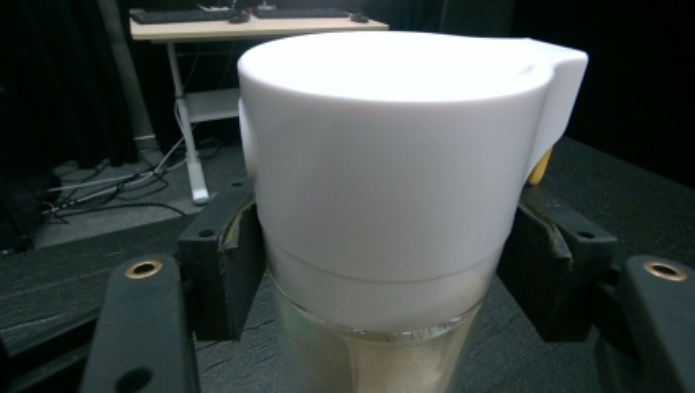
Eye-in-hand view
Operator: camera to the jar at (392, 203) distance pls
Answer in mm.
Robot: I'd estimate 60 millimeters.
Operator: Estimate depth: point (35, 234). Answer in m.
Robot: Close to 1.347 meters.
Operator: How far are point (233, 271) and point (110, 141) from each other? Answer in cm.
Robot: approx 198.5 centimeters
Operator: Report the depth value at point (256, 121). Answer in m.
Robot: Around 0.065 meters.
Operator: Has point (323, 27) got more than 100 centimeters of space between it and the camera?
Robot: Yes.
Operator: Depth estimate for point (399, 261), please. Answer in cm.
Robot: Roughly 6.5 centimeters from the viewpoint.
